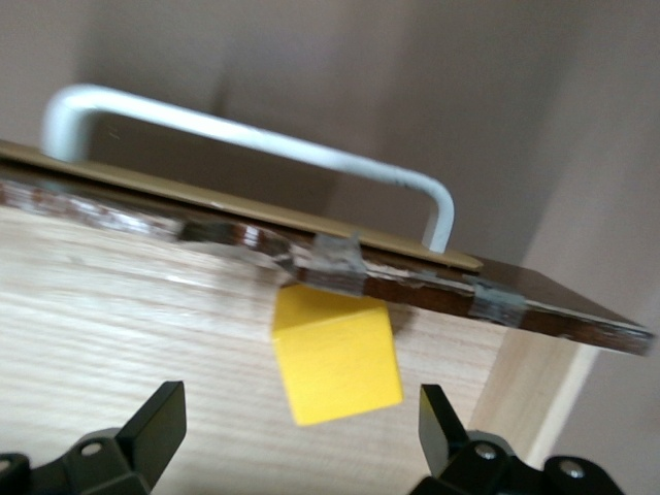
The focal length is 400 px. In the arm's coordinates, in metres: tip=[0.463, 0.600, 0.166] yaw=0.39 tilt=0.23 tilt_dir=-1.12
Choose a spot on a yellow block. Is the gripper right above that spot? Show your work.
Yellow block: at (335, 356)
Spot straight below the gripper: (308, 359)
Error right in the image ≈ 0.012 m
Error up in the image ≈ 0.001 m
Image right, in the arm's axes = (cos(yaw), sin(yaw)) = (cos(0.39), sin(0.39)) = (0.925, 0.380)
Image up, in the arm's axes = (-sin(yaw), cos(yaw)) = (-0.380, 0.925)
Move = error right · image right + error up · image up = 0.012 · (0.925, 0.380) + 0.001 · (-0.380, 0.925) = (0.011, 0.005) m
New position = tip + move = (0.463, 0.600) + (0.011, 0.005) = (0.474, 0.605) m
Distance to move = √(0.011² + 0.005²) = 0.012 m
Lined up (within 0.02 m)? 0.012 < 0.02, so yes
